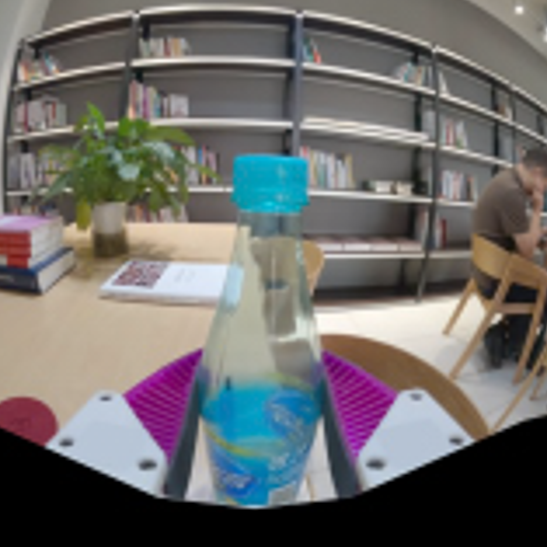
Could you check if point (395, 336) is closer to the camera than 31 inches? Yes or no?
no

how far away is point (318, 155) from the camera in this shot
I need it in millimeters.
around 1887 millimeters

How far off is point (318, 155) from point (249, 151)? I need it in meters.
around 0.493 meters

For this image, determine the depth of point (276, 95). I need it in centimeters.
around 187.5 centimeters

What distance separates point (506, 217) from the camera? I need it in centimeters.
around 103.3 centimeters

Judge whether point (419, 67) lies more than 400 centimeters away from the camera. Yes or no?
no

